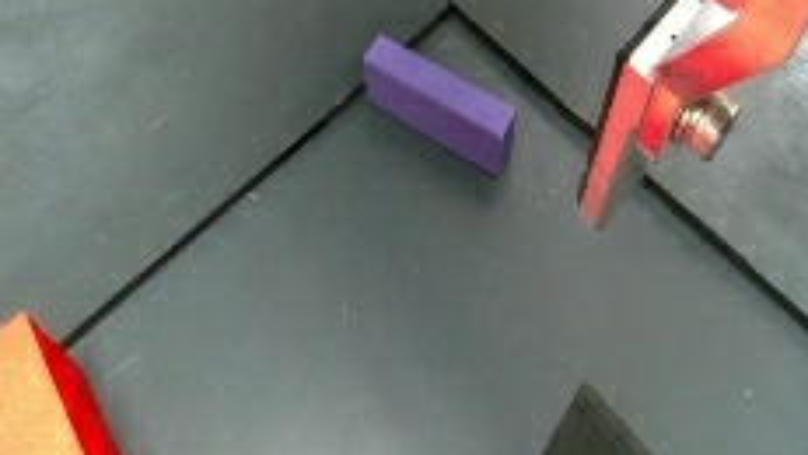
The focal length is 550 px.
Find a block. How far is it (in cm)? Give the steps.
Position in the image: (459, 117)
Edges: (366, 59), (510, 146)
Span in the image = √((510 − 366)² + (146 − 59)²) = 168 px
Real span ≈ 10.1 cm
Distance = focal length × real span ÷ span in the image = 550 × 10.1 ÷ 168 = 33.1 cm
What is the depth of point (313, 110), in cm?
35.7
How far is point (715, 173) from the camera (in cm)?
31.8
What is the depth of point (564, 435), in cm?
25.4
